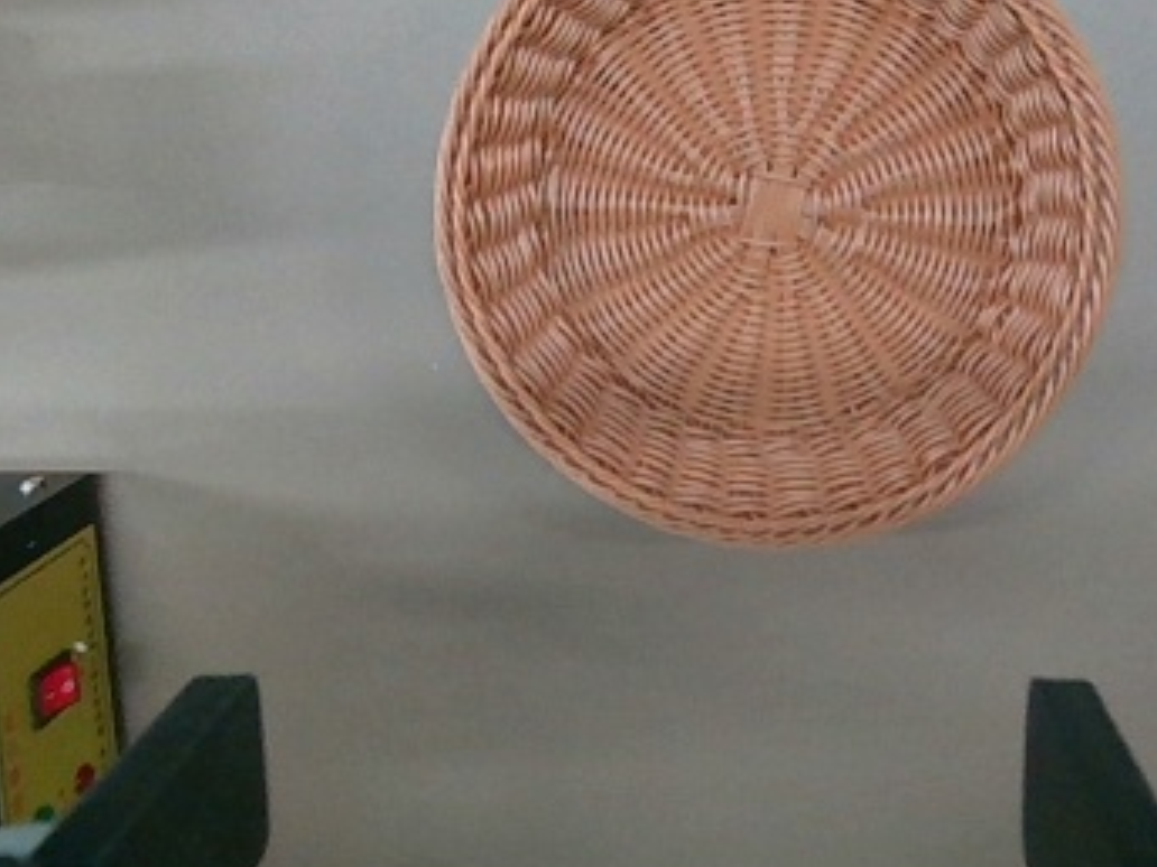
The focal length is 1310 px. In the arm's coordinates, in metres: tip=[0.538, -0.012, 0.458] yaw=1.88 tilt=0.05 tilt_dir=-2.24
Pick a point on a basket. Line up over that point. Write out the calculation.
Basket: at (778, 199)
Where the gripper would land: (749, 278)
Gap right in the picture ≈ 0.014 m
Gap up in the picture ≈ 0.037 m
Picture right, in the arm's axes = (cos(yaw), sin(yaw)) = (cos(1.88), sin(1.88)) = (-0.304, 0.953)
Picture up, in the arm's axes = (-sin(yaw), cos(yaw)) = (-0.953, -0.304)
Move = gap right · picture right + gap up · picture up = 0.014 · (-0.304, 0.953) + 0.037 · (-0.953, -0.304) = (-0.040, 0.002) m
Target = tip + move = (0.538, -0.012) + (-0.040, 0.002) = (0.498, -0.010) m
Distance to move = √((-0.040)² + 0.002²) = 0.040 m
Lined up to begin with (within 0.02 m)? 0.040 ≥ 0.02, so no
